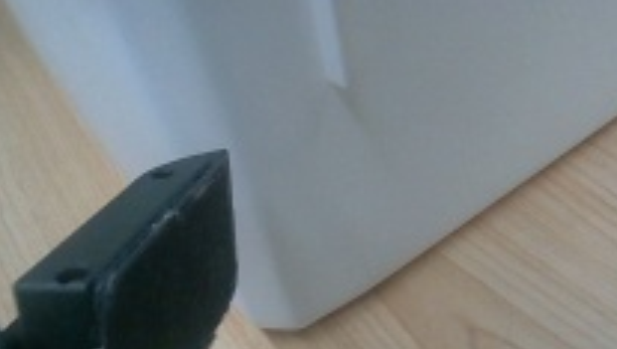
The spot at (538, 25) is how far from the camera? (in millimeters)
It's 145 millimetres away.
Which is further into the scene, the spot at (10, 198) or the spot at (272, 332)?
Looks like the spot at (10, 198).
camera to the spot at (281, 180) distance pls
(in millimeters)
The depth is 126 millimetres.
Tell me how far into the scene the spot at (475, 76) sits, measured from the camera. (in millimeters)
About 141 millimetres from the camera.
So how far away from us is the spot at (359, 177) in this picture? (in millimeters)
It's 137 millimetres away.
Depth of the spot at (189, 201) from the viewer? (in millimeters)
It's about 84 millimetres away.
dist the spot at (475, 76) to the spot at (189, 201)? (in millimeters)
Approximately 82 millimetres.
